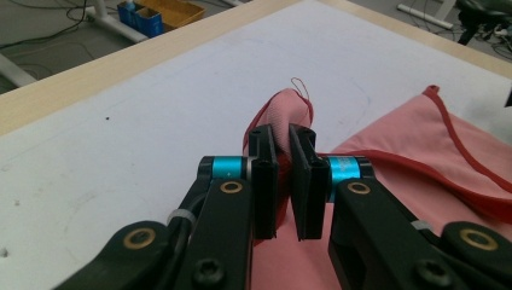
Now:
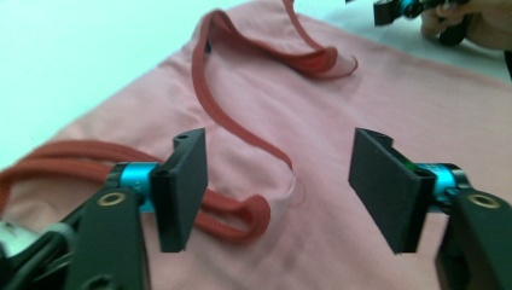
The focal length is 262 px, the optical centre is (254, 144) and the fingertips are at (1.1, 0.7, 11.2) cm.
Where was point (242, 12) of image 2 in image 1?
[399, 125]
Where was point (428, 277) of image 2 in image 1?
out of view
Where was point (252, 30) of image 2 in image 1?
[412, 147]
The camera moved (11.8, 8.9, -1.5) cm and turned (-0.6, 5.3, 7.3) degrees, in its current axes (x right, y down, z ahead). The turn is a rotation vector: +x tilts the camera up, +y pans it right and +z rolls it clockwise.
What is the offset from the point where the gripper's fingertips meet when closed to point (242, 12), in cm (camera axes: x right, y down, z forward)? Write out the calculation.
In image 1: (399, 125)
Lens distortion: small
With the camera's turn undone = (399, 125) rotated by (0.6, -5.3, -7.3) degrees = (365, 107)
Disparity in x = 365 - 242 = 123 px
Pixels from centre = 365 - 254 = 111 px
Depth = (focal length * move right - pixels from centre * move ahead) / disparity = (262 * 11.8 - 111 * (-1.5)) / 123 = (3091.6 - (-166.5)) / 123 = 3258.1 / 123 = 26.5 cm
Right of the camera = (x - centre x) * depth / focal length = (242 - 254) * 26.5 / 262 = -1.2 cm
Down from the camera = (y - centre y) * depth / focal length = (12 - 144) * 26.5 / 262 = -13.4 cm
From the fingertips = (right, down, depth) - fingertips = (-1.2, -13.4, 26.5) - (1.1, 0.7, 11.2) = (-2.3, -14.1, 15.3) cm
Would the fingertips close on that exact spot? no
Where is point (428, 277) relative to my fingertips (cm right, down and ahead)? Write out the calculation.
In image 1: out of view, so can't triangulate
Depth ≈ 13.0 cm
Right of the camera = (x - centre x) * depth / focal length = (428 - 254) * 13.0 / 262 = 8.6 cm
Down from the camera = (y - centre y) * depth / focal length = (277 - 144) * 13.0 / 262 = 6.6 cm
From the fingertips = (right, down, depth) - fingertips = (8.6, 6.6, 13.0) - (1.1, 0.7, 11.2) = (7.5, 5.9, 1.8) cm
Would the fingertips close on that exact spot? no
